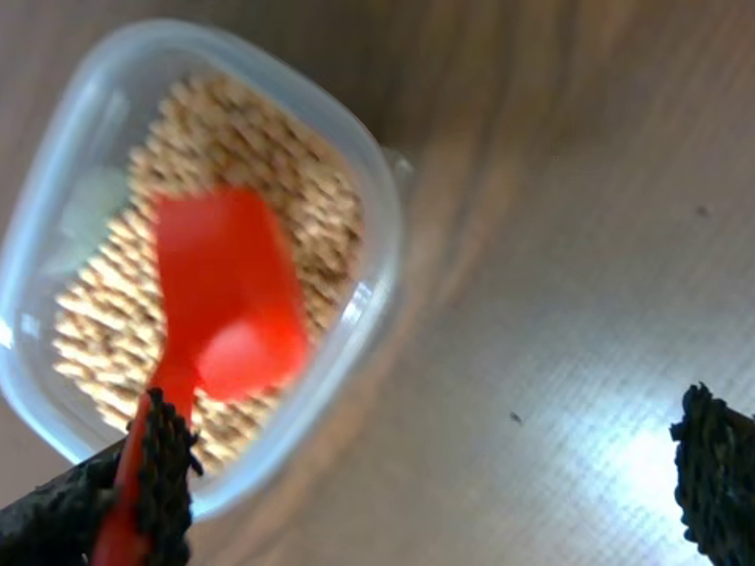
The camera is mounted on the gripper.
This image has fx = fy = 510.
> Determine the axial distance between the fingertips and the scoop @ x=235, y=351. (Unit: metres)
0.060 m
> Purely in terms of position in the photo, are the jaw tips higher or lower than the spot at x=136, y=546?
Higher
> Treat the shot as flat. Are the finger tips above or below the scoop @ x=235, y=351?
Below
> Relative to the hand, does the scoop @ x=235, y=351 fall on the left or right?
Left
